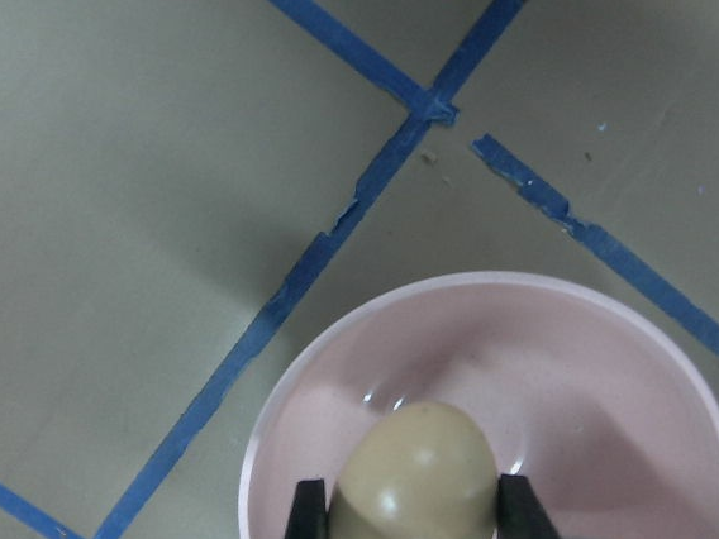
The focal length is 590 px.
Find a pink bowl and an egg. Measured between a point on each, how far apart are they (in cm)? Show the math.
Pink bowl: at (586, 402), depth ~ 22.2 cm
Egg: at (413, 501), depth ~ 13.8 cm
Offset in the image plane ~ 7.3 cm
Depth offset = 22.2 - 13.8 = 8.4 cm
Straight-line distance = sqrt(offset in the image plane**2 + depth offset**2) = sqrt(7.3**2 + 8.4**2) = 11.1 cm
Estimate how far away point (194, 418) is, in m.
0.24
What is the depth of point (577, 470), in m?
0.23
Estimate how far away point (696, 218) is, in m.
0.23
